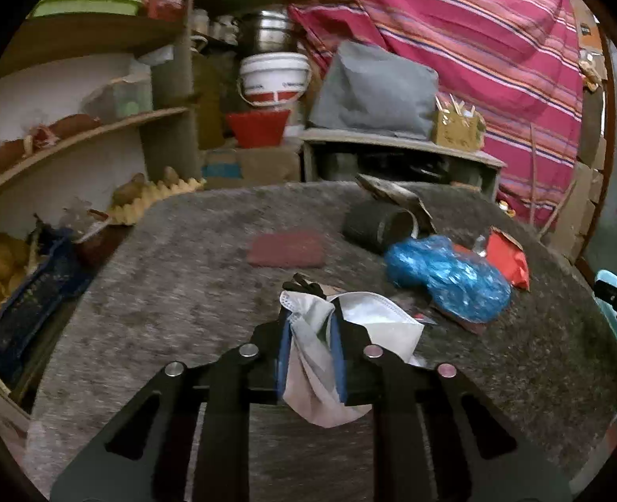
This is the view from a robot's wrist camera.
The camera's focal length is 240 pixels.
Query: Given 60 centimeters, is the point at 165,240 nearer the camera than that?
A) No B) Yes
Result: B)
Query: So how far away from us is the point at 358,101 in this picture?
A) 76.5 centimeters B) 160.6 centimeters
Result: A)
Query: Which is the more faraway one, the point at 474,181 or the point at 310,264?
A) the point at 310,264 B) the point at 474,181
Result: B)
Query: Depth reading at the point at 203,213?
A) 10.1 centimeters B) 73.4 centimeters C) 37.9 centimeters D) 19.5 centimeters
Result: C)
Query: Where along the depth axis is the point at 412,258, counting from the camera?
A) 21.2 centimeters B) 37.1 centimeters
Result: A)
